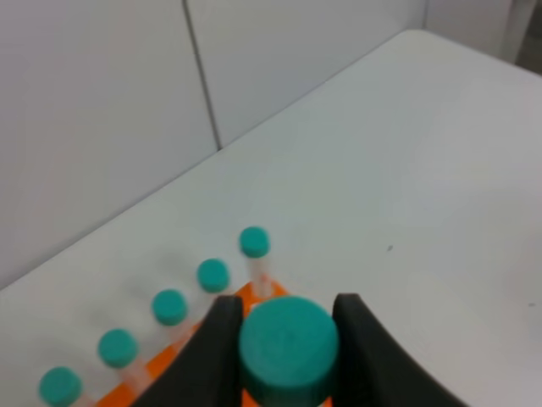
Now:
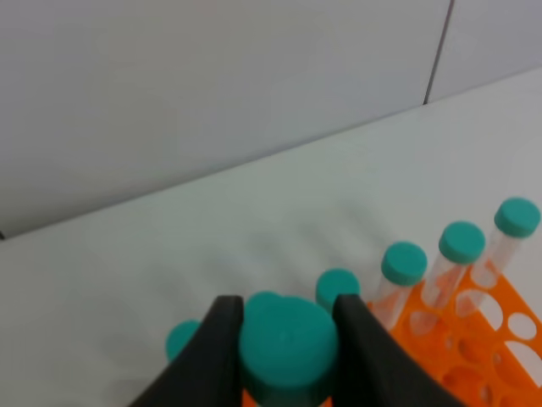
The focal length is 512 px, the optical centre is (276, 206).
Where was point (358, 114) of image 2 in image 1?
[195, 151]
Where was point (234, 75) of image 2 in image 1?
[57, 151]
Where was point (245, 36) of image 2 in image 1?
[54, 117]
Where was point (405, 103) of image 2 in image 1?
[235, 131]
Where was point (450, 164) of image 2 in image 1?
[276, 176]
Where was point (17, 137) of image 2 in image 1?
out of view
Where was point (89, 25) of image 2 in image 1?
out of view
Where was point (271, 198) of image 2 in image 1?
[125, 248]
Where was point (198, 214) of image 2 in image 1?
[59, 280]
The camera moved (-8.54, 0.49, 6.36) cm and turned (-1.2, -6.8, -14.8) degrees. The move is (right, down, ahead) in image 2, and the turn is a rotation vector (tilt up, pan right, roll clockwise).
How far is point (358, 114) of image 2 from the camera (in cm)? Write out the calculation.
In image 1: (195, 151)
Lens distortion: small
With the camera's turn undone = (195, 151) rotated by (1.2, 6.8, 14.8) degrees = (274, 130)
Disparity in x = 274 − 358 = -84 px
Pixels from centre = 274 − 276 = -2 px
Depth = (focal length × move right − pixels from centre × move ahead) / disparity = (512 × (-8.54) − (-2) × 6.36) / (-84) = (-4372.48 − (-12.72)) / (-84) = -4359.76 / (-84) = 51.9 cm
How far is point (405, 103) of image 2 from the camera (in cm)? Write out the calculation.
In image 1: (235, 131)
Lens distortion: small
With the camera's turn undone = (235, 131) rotated by (1.2, 6.8, 14.8) degrees = (317, 120)
Disparity in x = 317 − 405 = -88 px
Pixels from centre = 317 − 276 = 41 px
Depth = (focal length × move right − pixels from centre × move ahead) / disparity = (512 × (-8.54) − 41 × 6.36) / (-88) = (-4372.48 − 260.76) / (-88) = -4633.24 / (-88) = 52.7 cm
